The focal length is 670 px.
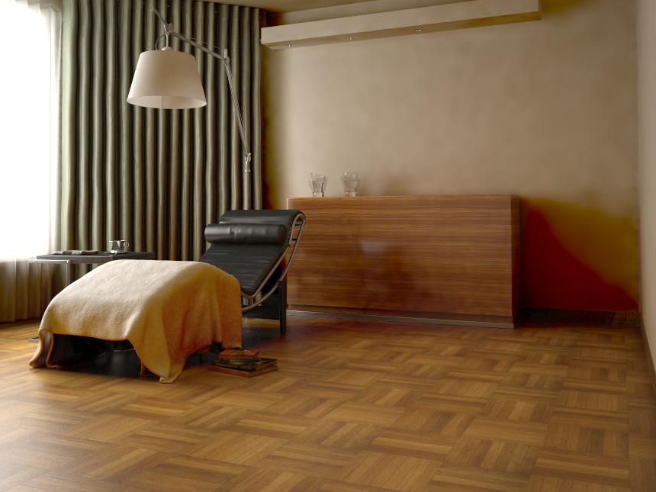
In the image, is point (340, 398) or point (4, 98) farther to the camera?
point (4, 98)

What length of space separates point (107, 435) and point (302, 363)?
4.24 ft

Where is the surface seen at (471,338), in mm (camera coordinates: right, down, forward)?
(878, 564, 4181)

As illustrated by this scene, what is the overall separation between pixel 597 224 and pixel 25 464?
3.90 metres

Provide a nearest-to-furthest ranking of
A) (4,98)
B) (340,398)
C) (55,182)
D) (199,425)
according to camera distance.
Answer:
(199,425) < (340,398) < (4,98) < (55,182)

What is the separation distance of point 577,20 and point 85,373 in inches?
154

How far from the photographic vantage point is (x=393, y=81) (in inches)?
206

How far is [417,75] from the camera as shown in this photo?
16.9ft

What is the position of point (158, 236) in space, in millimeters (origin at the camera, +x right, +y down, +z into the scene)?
(-1317, -73, 5239)

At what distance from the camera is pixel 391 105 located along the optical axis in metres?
5.24

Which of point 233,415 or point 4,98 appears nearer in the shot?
point 233,415

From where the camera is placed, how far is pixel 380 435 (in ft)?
7.69

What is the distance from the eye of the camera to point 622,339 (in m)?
4.12

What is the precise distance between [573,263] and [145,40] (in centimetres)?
360

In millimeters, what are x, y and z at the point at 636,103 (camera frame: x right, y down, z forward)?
(2110, -975, 4545)

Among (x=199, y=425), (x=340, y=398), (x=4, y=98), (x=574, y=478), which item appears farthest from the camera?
(x=4, y=98)

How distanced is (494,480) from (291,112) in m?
4.13

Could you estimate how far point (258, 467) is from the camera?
205cm

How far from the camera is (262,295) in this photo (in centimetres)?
548

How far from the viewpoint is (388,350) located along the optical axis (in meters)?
3.81

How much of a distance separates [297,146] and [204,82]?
3.03ft

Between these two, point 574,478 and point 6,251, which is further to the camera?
point 6,251

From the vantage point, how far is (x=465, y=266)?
4.62 metres
